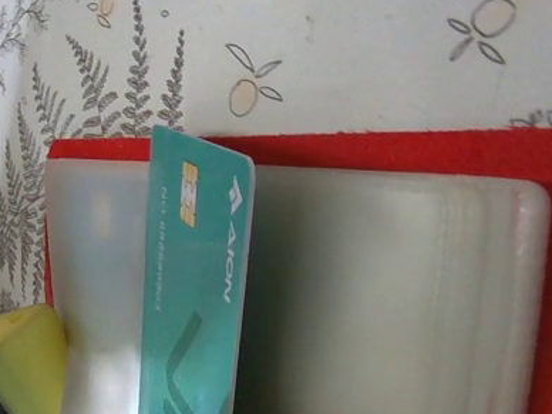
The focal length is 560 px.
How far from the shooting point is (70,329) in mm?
159

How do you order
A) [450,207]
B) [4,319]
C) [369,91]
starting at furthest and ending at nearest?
[4,319] > [369,91] > [450,207]

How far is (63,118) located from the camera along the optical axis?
184mm

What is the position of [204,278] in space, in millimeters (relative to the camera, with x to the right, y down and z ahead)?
(-12, 12, 94)

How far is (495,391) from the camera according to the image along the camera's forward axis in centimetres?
7.2

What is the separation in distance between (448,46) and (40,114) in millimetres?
158

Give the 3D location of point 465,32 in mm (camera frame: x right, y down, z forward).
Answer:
(27, -25, 85)

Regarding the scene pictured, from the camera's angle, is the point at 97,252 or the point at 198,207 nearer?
the point at 198,207

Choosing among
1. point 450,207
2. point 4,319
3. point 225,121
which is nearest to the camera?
point 450,207

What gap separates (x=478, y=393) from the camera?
7.3 cm

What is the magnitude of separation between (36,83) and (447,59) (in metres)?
0.164

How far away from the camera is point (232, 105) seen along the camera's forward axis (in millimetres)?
122

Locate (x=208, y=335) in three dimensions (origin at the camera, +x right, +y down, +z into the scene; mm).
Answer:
(-11, 22, 92)

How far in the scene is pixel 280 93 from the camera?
4.38 inches

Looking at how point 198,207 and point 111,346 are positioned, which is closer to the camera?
point 198,207

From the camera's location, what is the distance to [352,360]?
3.39 inches

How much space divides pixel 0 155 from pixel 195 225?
6.68 inches

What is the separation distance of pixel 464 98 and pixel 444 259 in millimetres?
25

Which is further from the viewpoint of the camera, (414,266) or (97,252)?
(97,252)

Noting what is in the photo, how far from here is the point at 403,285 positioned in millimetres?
80

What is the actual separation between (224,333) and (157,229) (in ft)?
0.107

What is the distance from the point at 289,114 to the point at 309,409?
0.054 meters

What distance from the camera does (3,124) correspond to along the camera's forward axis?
226 mm
